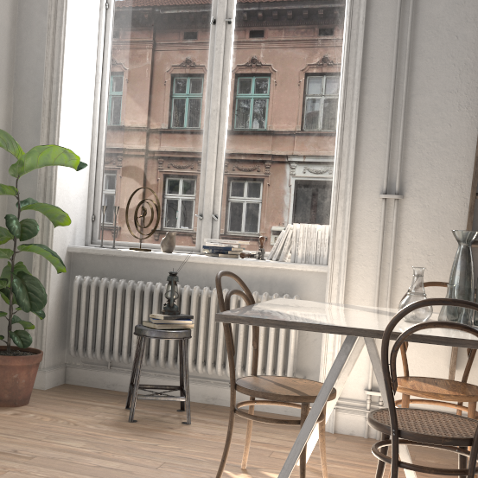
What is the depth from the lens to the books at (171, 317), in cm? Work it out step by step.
Opposite edges: (148, 316), (194, 318)
Actual size parallel to the image plane ≈ 26.7 cm
Apparent size = √((194 - 148)² + (318 - 316)²) = 46 px
Focal length ≈ 770 px
Distance = focal length · actual size / apparent size = 770 · 26.7 / 46 = 446.9 cm
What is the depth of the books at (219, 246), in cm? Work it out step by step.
Opposite edges: (202, 245), (239, 247)
Actual size parallel to the image plane ≈ 23.8 cm
Apparent size = √((239 - 202)² + (247 - 245)²) = 37 px
Distance = focal length · actual size / apparent size = 770 · 23.8 / 37 = 495.3 cm
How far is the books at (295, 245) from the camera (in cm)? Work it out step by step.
Opposite edges: (299, 223), (294, 262)
Actual size parallel to the image plane ≈ 24.9 cm
Apparent size = √((299 - 294)² + (262 - 223)²) = 39 px
Distance = focal length · actual size / apparent size = 770 · 24.9 / 39 = 491.6 cm
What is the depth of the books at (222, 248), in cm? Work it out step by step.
Opposite edges: (202, 249), (242, 249)
Actual size parallel to the image plane ≈ 25.6 cm
Apparent size = 242 - 202 = 40 px
Distance = focal length · actual size / apparent size = 770 · 25.6 / 40 = 492.8 cm
